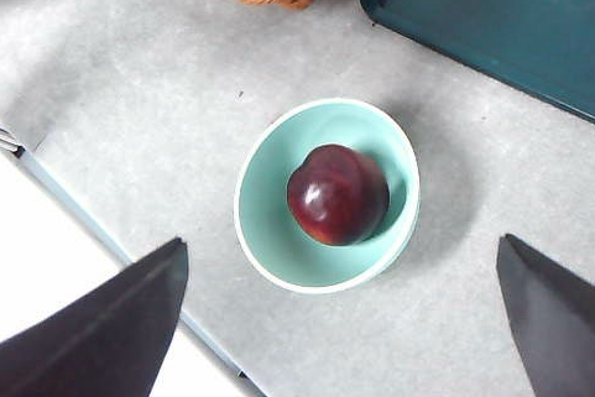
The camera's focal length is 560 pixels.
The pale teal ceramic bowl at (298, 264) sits 34 cm from the camera.
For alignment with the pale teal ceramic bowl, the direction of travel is left.
